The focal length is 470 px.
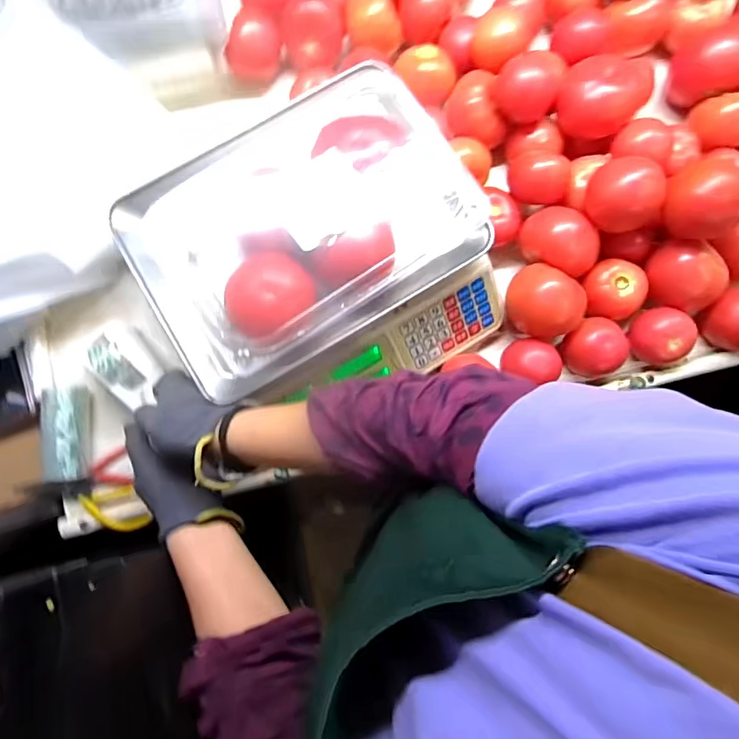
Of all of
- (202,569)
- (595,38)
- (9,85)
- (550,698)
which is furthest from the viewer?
(595,38)

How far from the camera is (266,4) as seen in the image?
1.867 ft

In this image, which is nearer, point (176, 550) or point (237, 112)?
point (176, 550)

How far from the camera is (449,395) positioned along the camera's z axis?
30.3 cm

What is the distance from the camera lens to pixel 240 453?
0.40 m

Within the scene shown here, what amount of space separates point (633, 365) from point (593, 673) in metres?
0.48

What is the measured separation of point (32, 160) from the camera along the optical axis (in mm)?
521

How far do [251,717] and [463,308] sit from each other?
0.41 meters

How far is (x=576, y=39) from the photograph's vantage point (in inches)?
22.60

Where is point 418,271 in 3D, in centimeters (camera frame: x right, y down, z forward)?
(4.7, -9.4, 45.1)

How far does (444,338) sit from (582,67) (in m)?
0.34

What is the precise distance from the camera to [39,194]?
1.726 ft

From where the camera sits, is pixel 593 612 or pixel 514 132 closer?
pixel 593 612

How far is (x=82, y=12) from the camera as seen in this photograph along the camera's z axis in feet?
1.98

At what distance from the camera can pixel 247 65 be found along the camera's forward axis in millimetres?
575

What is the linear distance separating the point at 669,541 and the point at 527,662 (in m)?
0.07

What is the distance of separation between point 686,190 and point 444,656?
0.50 m

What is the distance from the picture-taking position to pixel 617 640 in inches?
6.35

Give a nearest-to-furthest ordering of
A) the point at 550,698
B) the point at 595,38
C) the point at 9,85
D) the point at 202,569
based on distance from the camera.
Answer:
1. the point at 550,698
2. the point at 202,569
3. the point at 9,85
4. the point at 595,38

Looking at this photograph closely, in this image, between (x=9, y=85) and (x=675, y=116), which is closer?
(x=9, y=85)

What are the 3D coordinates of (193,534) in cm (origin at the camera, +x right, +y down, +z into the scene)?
(-16.0, 15.0, 43.0)

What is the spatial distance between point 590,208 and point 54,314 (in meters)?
0.64

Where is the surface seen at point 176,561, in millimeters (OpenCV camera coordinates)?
(-174, 173, 425)
